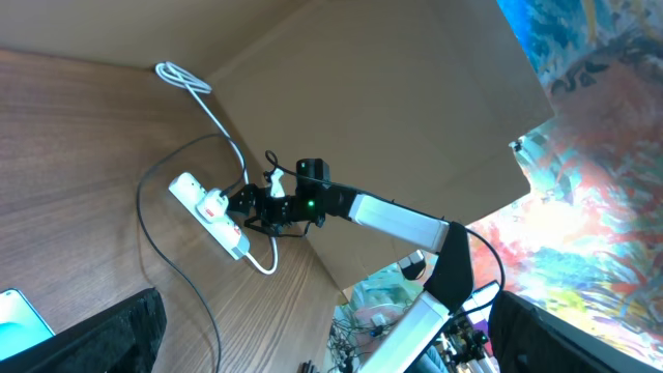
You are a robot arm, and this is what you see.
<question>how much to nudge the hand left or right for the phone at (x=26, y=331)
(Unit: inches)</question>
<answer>left by 11.9 inches</answer>
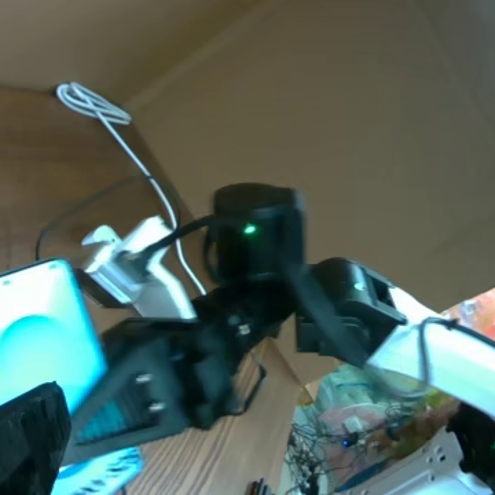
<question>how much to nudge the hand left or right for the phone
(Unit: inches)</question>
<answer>left by 5.7 inches</answer>
